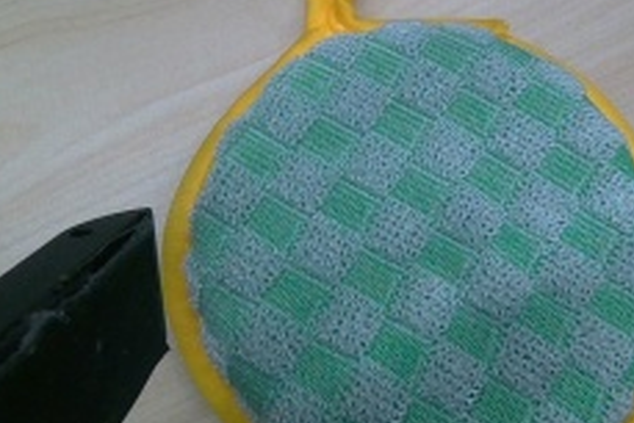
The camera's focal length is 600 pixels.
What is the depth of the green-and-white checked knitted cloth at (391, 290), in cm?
13.4
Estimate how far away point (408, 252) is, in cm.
13.2
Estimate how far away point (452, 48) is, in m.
0.15
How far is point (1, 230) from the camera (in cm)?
15.6
